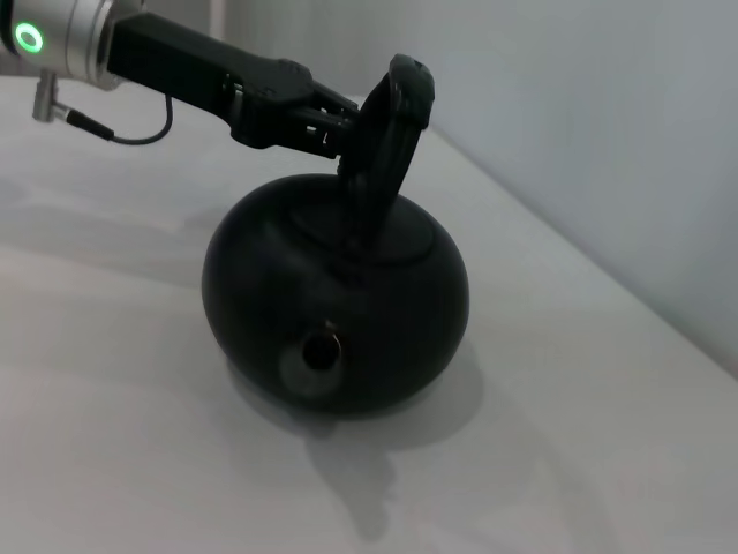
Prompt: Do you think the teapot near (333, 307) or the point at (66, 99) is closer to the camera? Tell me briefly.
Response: Going with the teapot near (333, 307).

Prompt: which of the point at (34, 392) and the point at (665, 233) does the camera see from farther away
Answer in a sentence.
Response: The point at (665, 233) is further away.

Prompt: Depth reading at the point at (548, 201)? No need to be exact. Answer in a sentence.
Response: It's 23 inches away.

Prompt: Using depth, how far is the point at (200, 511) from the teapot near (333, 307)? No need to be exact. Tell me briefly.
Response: roughly 4 inches

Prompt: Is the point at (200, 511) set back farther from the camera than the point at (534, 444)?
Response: no

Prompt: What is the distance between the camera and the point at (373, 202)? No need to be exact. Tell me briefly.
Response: Looks like 12 inches.

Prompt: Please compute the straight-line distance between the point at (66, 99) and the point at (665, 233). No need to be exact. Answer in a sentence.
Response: It comes to 21 inches.

